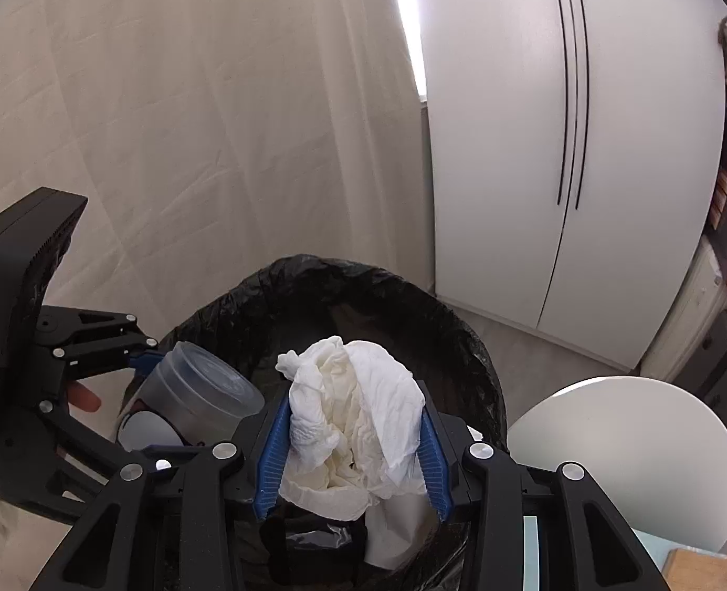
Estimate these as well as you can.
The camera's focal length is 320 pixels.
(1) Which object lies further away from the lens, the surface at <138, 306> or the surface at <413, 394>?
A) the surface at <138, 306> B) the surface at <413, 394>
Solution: A) the surface at <138, 306>
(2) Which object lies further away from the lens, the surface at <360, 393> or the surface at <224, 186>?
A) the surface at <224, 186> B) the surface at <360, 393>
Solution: A) the surface at <224, 186>
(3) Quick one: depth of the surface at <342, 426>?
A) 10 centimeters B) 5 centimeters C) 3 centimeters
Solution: A) 10 centimeters
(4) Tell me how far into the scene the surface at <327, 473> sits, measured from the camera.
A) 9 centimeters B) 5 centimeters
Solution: A) 9 centimeters
